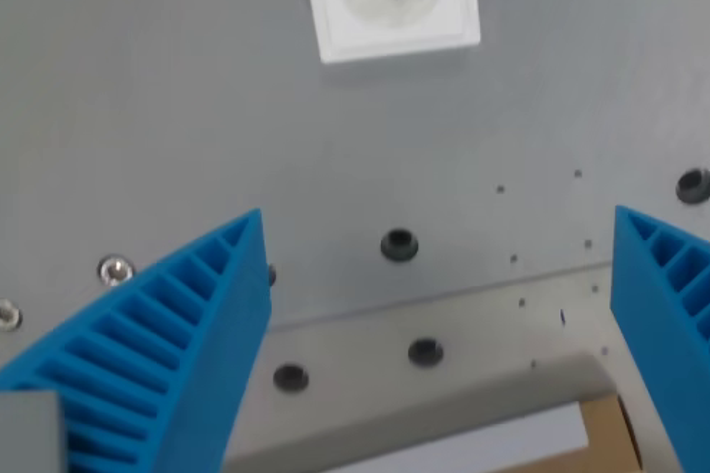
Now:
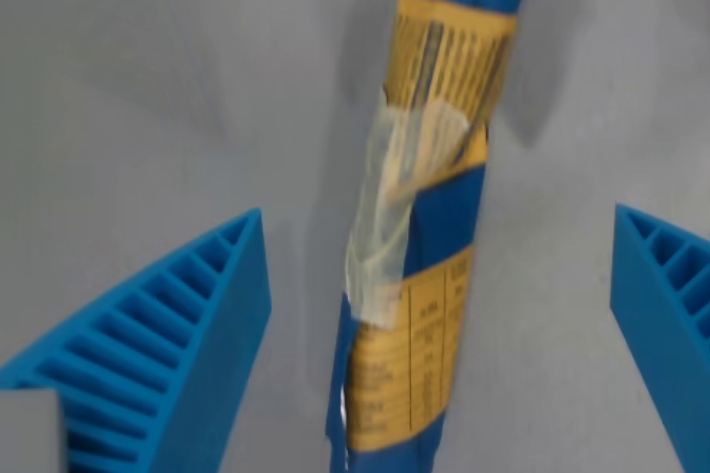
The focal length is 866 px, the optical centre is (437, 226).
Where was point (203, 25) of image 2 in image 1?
out of view
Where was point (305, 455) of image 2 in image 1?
out of view
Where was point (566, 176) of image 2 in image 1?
out of view
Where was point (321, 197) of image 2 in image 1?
out of view
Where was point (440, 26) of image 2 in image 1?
out of view
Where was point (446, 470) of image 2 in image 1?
out of view
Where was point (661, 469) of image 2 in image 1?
out of view
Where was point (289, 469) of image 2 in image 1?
out of view
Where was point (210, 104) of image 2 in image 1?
out of view
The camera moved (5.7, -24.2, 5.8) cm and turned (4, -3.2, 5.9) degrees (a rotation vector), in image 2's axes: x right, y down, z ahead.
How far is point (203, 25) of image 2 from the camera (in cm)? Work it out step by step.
Same point in image 1: out of view, so can't triangulate
Depth by eye ≈ 22.7 cm
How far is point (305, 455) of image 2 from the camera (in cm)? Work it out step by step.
Same point in image 1: out of view, so can't triangulate
Depth by eye ≈ 27.5 cm
